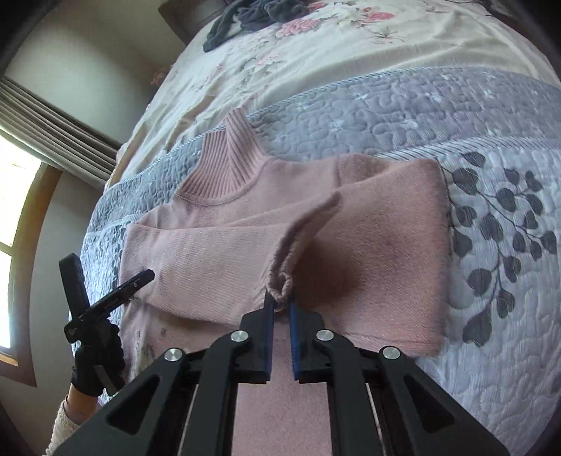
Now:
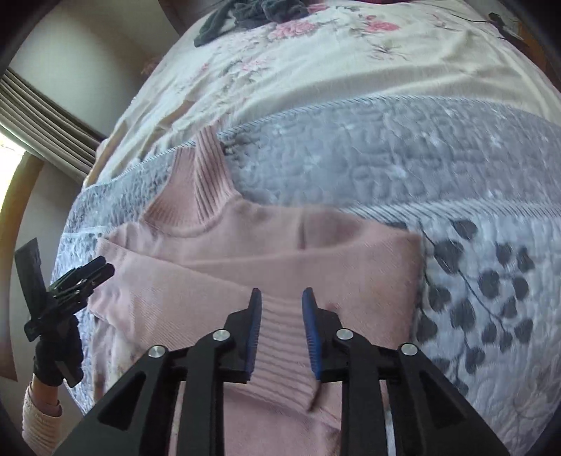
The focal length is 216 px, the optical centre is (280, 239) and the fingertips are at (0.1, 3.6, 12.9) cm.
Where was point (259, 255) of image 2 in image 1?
[299, 200]
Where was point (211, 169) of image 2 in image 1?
[244, 142]
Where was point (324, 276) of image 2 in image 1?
[362, 203]
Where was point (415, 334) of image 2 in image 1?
[453, 249]
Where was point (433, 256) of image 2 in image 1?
[453, 182]
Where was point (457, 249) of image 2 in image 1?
[471, 174]
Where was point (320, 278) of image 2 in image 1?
[359, 205]
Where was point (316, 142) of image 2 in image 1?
[337, 111]
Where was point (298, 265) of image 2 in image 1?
[337, 199]
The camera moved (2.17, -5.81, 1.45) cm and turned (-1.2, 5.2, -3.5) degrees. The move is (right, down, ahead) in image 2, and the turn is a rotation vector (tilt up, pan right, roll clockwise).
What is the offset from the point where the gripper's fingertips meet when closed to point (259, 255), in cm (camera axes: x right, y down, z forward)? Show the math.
Match in image 1: (299, 200)
Lens distortion: small
Corrected for the turn = (299, 200) rotated by (1.2, -5.2, 3.5) degrees = (282, 196)
Parallax in y = 196 - 255 = -59 px
Pixels from centre = 196 - 239 = -43 px
Depth = (focal length * move down - pixels from centre * move ahead) / parallax = (216 * (-5.81) - (-43) * 1.45) / (-59) = (-1254.96 - (-62.35)) / (-59) = -1192.61 / (-59) = 20.2 cm
Right of the camera = (x - centre x) * depth / focal length = (259 - 280) * 20.2 / 216 = -2.0 cm
Down from the camera = (y - centre y) * depth / focal length = (255 - 239) * 20.2 / 216 = 1.5 cm
Offset = (right, down, depth) - fingertips = (-2.0, 1.5, 20.2) - (0.1, 3.6, 12.9) = (-2.1, -2.1, 7.3) cm
Between the fingers? no
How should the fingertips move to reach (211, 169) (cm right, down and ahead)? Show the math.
Match in image 1: (244, 142)
Lens distortion: too large to triangulate
Depth: about 26.5 cm
Right of the camera: about -9.2 cm
Down from the camera: about -9.2 cm
Offset = (right, down, depth) - fingertips = (-9.2, -9.2, 26.5) - (0.1, 3.6, 12.9) = (-9.3, -12.8, 13.6) cm
Between the fingers? no
